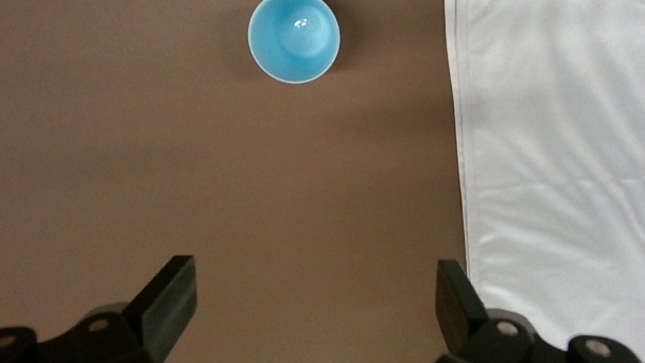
Horizontally, the blue cup is offset from the gripper to the left.
The up/down move of the end effector in its own frame that lines it up with the blue cup is 13.3 cm up.
Measured along the approach axis, the fingertips are short of the blue cup by 26.8 cm.
